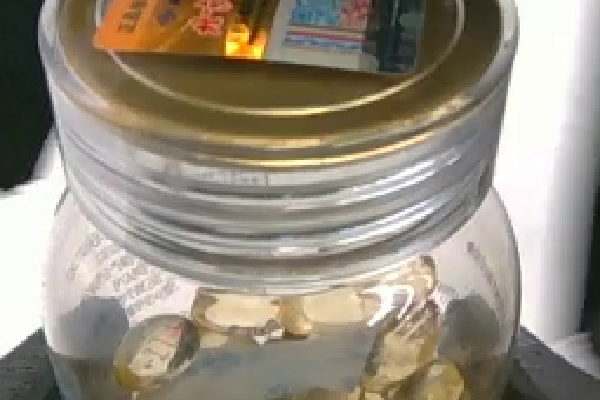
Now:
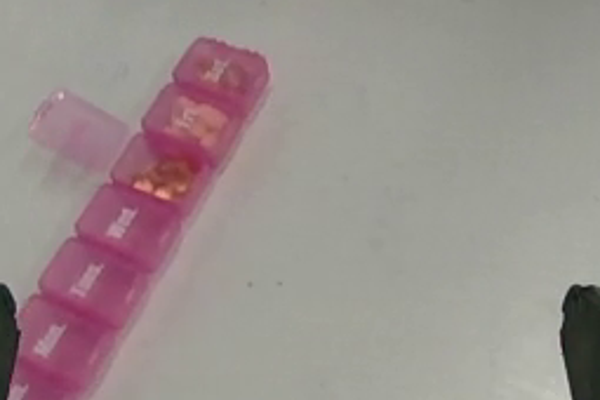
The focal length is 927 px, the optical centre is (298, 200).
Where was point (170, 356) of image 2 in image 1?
out of view
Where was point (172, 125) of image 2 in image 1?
out of view
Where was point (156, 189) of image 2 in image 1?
out of view
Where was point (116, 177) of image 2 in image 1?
out of view
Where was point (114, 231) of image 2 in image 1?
out of view
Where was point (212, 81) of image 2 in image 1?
out of view
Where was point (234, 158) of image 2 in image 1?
out of view
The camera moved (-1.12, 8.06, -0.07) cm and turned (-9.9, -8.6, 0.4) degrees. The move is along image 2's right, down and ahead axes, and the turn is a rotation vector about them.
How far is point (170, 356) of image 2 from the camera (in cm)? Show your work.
Match in image 1: out of view, so can't triangulate
Depth ~ 37.7 cm
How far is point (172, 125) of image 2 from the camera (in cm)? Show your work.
Match in image 1: out of view, so can't triangulate
Depth ~ 40.9 cm
